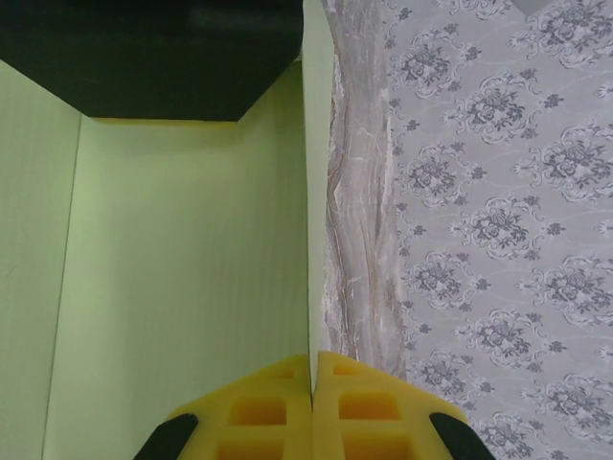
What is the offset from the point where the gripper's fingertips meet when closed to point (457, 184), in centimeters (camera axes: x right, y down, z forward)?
(15.5, -8.3, 29.6)

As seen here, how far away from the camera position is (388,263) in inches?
15.21

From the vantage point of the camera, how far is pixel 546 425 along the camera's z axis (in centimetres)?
37.8

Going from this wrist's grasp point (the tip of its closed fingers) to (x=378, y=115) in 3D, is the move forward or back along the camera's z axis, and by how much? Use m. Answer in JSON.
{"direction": "forward", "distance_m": 0.279}

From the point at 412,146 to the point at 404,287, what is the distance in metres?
0.16

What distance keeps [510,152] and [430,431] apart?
364 mm

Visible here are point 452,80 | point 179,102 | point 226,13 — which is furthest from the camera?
point 452,80

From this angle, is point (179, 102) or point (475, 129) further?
point (475, 129)

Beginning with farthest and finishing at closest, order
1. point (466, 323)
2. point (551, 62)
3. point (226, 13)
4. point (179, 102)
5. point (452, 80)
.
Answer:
point (466, 323)
point (452, 80)
point (551, 62)
point (179, 102)
point (226, 13)

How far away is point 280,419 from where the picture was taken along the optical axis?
2.84 inches

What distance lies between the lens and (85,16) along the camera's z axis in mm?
60

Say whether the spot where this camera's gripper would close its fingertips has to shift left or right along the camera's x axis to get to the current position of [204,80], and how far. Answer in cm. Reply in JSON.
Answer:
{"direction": "left", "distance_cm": 2.3}

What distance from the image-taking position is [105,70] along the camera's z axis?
74 mm

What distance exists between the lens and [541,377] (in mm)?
373

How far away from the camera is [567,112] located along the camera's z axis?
32.8cm

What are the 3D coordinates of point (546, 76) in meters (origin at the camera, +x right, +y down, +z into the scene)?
(0.214, -0.139, 0.333)

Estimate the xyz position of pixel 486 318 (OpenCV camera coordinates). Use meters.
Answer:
(0.189, 0.094, 0.395)

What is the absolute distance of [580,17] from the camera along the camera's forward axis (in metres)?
0.31

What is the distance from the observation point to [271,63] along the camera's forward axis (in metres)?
0.07

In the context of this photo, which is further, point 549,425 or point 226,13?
point 549,425

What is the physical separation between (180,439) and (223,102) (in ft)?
0.24

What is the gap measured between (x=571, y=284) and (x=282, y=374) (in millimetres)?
368

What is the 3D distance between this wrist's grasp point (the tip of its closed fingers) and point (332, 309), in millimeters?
210

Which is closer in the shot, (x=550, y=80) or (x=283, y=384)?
(x=283, y=384)

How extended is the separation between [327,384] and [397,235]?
36.4 cm

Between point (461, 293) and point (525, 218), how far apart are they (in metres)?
0.10

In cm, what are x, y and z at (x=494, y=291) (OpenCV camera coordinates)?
(19.4, 6.4, 38.6)
